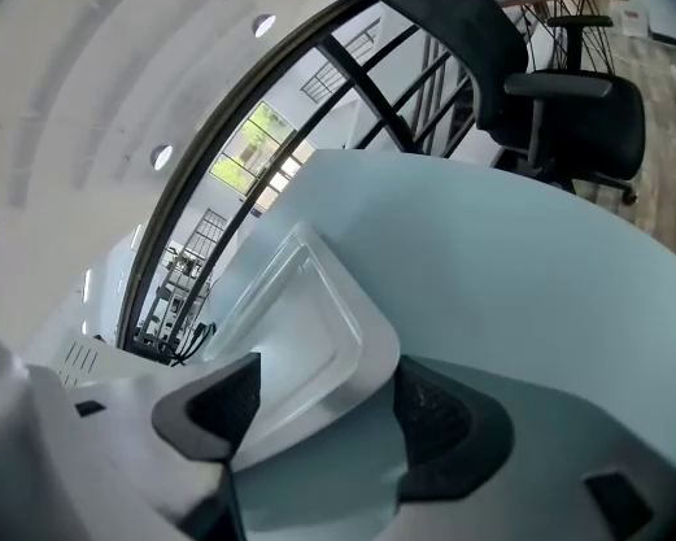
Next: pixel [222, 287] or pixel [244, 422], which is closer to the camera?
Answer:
That's pixel [244, 422].
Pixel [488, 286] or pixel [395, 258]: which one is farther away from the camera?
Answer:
Pixel [395, 258] lies farther out.
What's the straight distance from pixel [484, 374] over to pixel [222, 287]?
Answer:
It comes to 48.8 centimeters.
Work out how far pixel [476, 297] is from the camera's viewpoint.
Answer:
It's 9.6 centimeters away.
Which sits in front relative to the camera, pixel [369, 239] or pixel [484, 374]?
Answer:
Pixel [484, 374] is nearer.
